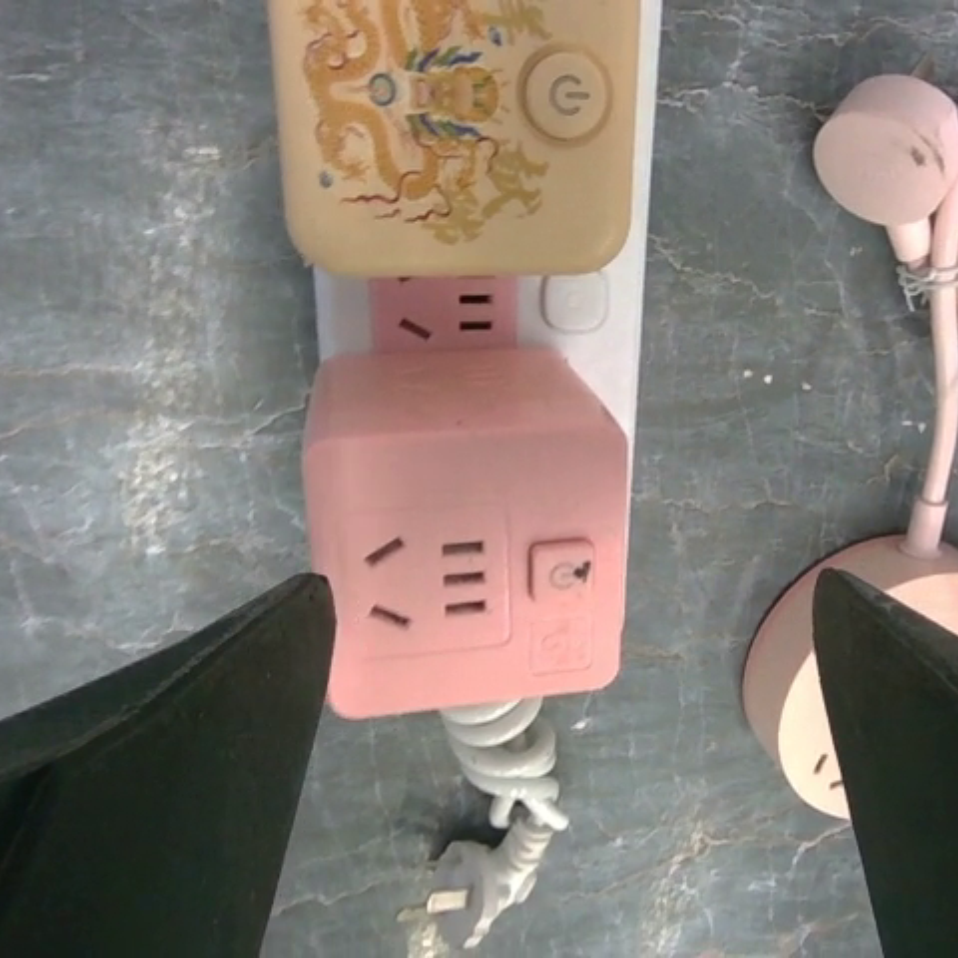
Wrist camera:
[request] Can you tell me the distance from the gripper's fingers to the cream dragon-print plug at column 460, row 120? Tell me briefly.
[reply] Straight-line range from the fingertips to the cream dragon-print plug at column 460, row 120: 78 mm.
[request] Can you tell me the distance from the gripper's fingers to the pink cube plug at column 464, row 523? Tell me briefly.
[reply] Straight-line range from the fingertips to the pink cube plug at column 464, row 523: 24 mm.
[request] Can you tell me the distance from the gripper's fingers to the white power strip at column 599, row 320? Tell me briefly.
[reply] Straight-line range from the fingertips to the white power strip at column 599, row 320: 84 mm.
